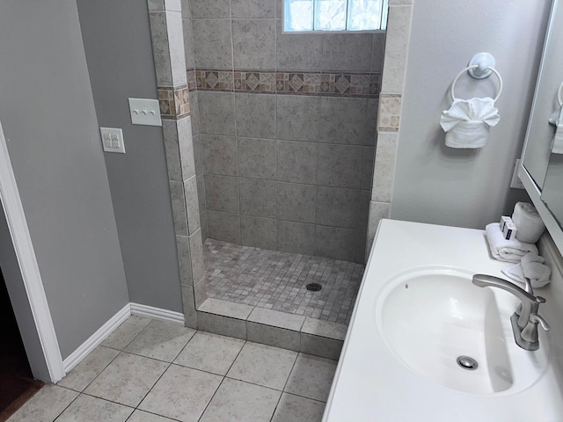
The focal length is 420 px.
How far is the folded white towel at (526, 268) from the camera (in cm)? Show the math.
Edges: (501, 270), (551, 270)
Actual size ≈ 15.9 cm
Size in the image = 551 − 501 = 50 px
Depth = focal length × actual size / size in the image = 420 × 15.9 / 50 = 133.6 cm
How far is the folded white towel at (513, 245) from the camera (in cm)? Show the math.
Edges: (487, 224), (537, 254)
Actual size ≈ 20.2 cm
Size in the image = √((537 − 487)² + (254 − 224)²) = 58 px
Depth = focal length × actual size / size in the image = 420 × 20.2 / 58 = 146.3 cm
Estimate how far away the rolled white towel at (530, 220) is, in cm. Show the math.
Edges: (528, 202), (528, 243)
Actual size ≈ 14.2 cm
Size in the image = 243 − 202 = 41 px
Depth = focal length × actual size / size in the image = 420 × 14.2 / 41 = 145.5 cm
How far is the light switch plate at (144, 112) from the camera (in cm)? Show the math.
Edges: (129, 111), (160, 111)
Actual size ≈ 14.0 cm
Size in the image = 160 − 129 = 31 px
Depth = focal length × actual size / size in the image = 420 × 14.0 / 31 = 189.7 cm
